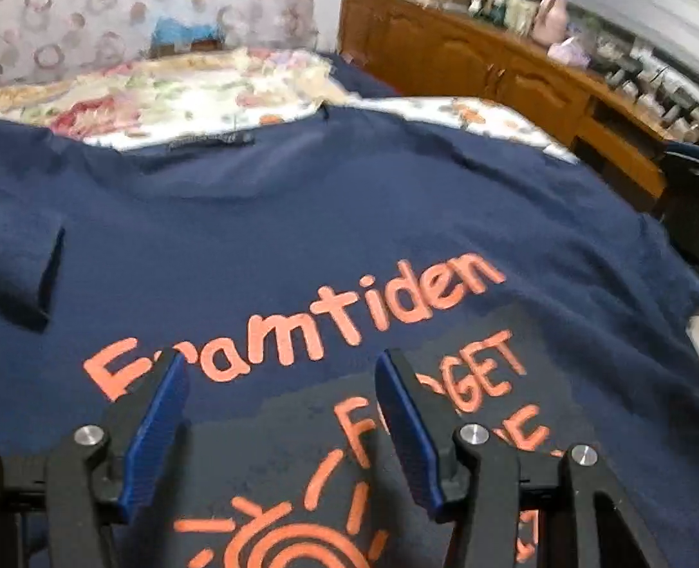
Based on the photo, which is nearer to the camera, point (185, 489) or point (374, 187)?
point (185, 489)

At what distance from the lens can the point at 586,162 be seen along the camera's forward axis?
1.139 meters

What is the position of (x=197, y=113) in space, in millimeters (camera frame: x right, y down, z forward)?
(-359, -414, 841)

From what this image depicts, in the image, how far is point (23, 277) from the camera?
0.414 feet

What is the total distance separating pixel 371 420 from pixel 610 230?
10.03 inches

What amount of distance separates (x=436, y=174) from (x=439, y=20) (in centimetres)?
151.7

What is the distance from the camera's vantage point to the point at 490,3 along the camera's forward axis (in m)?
1.387

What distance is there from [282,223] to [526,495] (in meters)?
0.169

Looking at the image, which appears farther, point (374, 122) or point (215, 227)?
point (374, 122)

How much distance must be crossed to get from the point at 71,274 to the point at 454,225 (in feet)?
0.671

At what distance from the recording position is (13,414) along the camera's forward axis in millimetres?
100

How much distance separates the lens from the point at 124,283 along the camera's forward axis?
0.156 m

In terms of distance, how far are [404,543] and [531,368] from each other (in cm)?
9.9

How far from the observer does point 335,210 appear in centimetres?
21.5

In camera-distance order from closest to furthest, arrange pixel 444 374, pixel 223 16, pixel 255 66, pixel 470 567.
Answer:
pixel 470 567 → pixel 444 374 → pixel 255 66 → pixel 223 16

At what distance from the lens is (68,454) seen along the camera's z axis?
5.7cm

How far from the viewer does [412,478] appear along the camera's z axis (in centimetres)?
8.2

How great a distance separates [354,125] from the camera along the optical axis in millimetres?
277

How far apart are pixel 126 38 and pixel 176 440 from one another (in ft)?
6.518

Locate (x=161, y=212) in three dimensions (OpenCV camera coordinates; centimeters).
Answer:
(-9.8, -3.7, 18.9)

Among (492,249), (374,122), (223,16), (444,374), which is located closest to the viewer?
(444,374)

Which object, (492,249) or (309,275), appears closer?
(309,275)

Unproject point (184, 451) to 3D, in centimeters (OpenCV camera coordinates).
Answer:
(-5.4, 5.9, 11.9)
